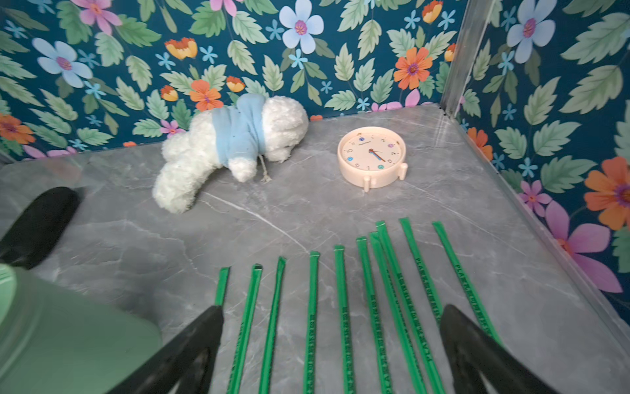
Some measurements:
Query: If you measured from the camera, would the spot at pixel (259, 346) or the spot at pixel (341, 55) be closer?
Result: spot at pixel (259, 346)
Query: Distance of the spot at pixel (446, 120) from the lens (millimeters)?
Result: 492
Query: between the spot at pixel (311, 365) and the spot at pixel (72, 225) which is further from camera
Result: spot at pixel (72, 225)
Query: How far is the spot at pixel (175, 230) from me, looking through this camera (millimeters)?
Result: 371
